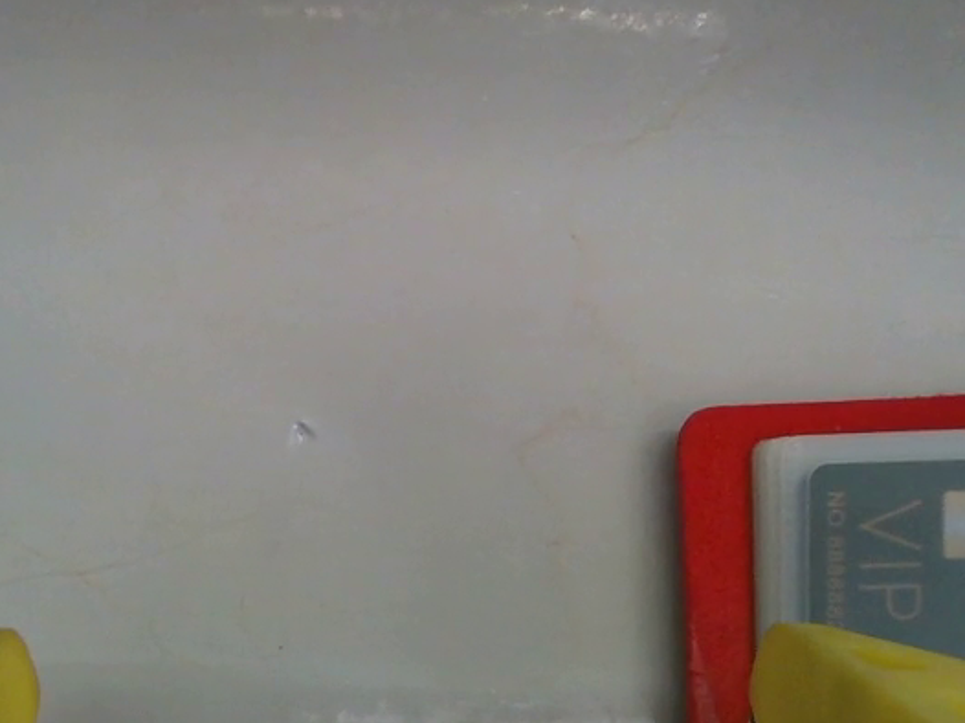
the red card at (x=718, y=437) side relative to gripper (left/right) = Right
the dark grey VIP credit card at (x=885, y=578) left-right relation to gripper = Right
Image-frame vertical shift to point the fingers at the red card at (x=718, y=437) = Up
